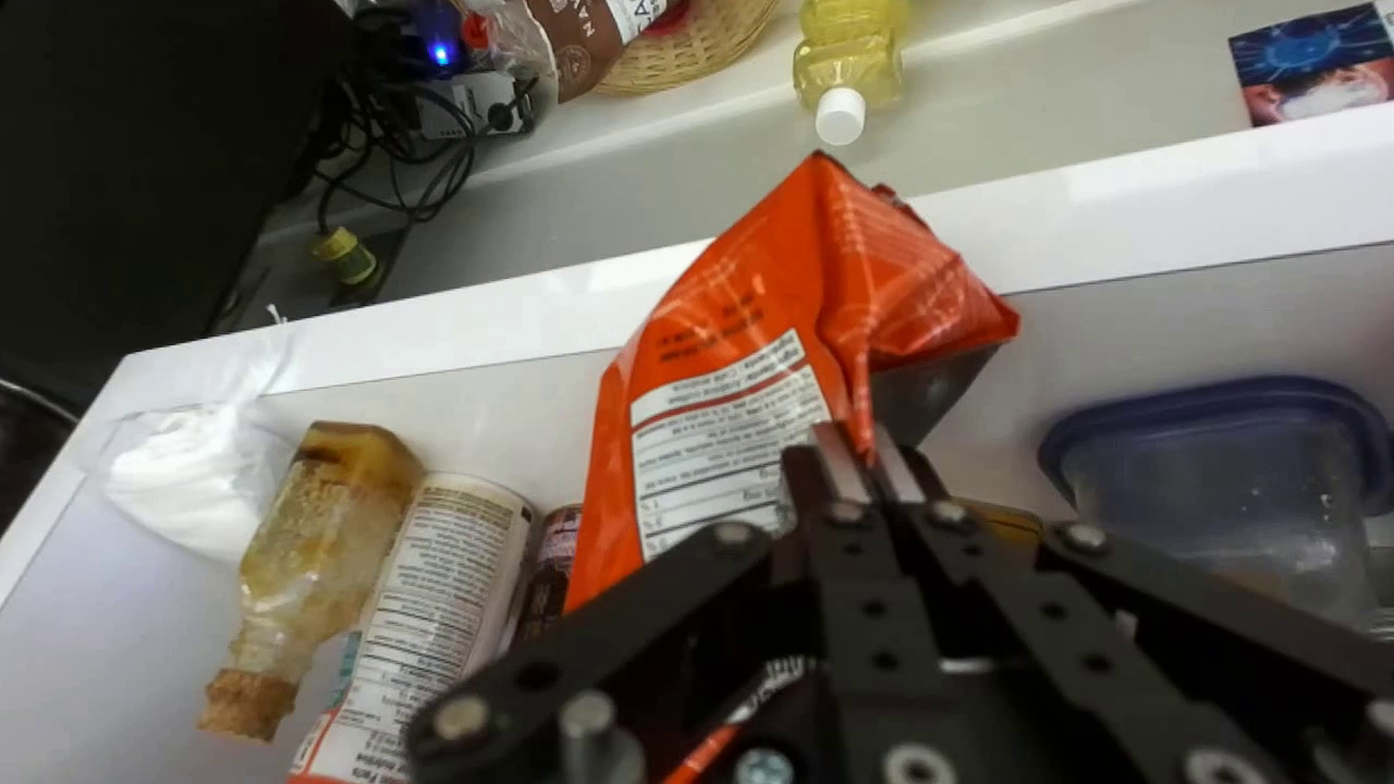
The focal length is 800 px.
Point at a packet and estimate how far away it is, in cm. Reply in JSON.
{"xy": [675, 359], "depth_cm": 18.4}
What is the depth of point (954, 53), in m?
0.564
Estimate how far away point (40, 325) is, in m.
0.404
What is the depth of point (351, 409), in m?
0.323
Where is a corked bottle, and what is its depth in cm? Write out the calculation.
Location: (317, 544)
Edge pixels: (244, 555), (360, 613)
Apparent size = √((360 − 244)² + (613 − 555)²) = 130 px
Real size ≈ 4.9 cm
Distance = focal length × real size ÷ apparent size = 800 × 4.9 ÷ 130 = 30.2 cm
